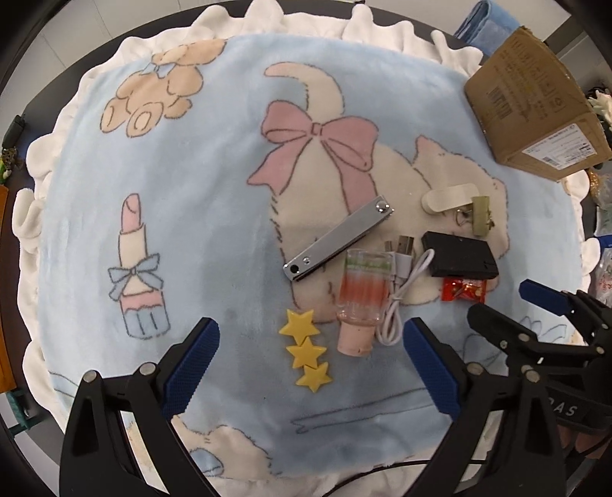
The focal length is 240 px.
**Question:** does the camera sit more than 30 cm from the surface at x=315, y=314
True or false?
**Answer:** false

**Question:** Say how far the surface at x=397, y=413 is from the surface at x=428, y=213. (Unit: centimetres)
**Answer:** about 15.1 cm

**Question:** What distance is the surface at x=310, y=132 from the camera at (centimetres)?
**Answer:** about 15.3 cm

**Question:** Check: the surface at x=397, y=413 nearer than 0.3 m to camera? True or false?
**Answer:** true

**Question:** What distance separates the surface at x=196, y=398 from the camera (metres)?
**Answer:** about 0.119 m

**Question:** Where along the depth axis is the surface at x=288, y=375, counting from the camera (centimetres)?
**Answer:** about 13.1 cm

